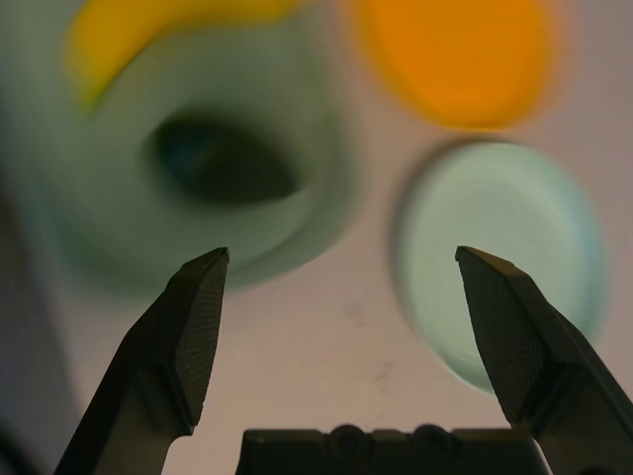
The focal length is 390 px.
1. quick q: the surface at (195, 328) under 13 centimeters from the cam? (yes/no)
yes
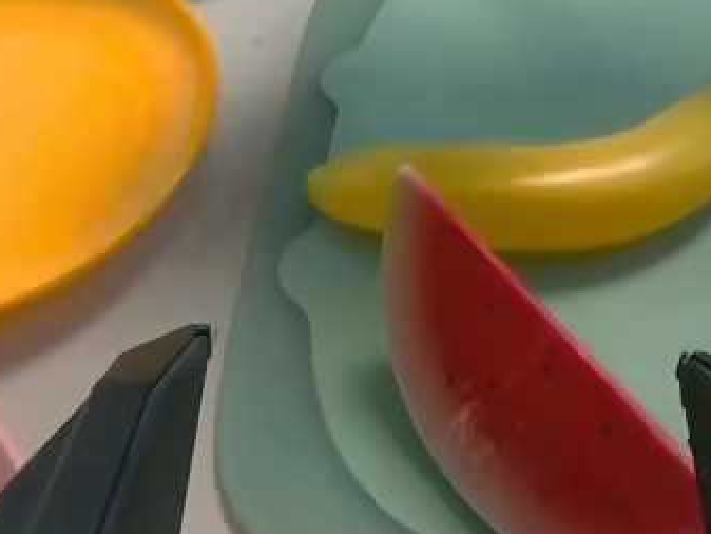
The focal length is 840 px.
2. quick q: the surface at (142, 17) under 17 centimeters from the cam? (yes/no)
no
